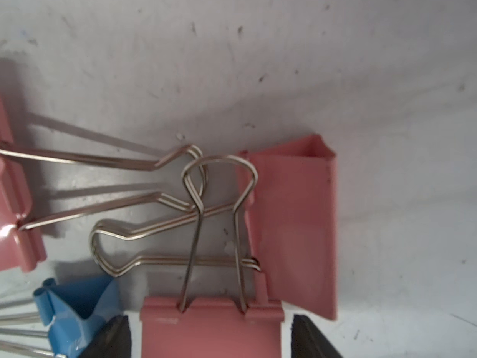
* **jaws-to-pink binder clip translation:** 0.001 m to the left / 0.003 m down / 0.004 m back
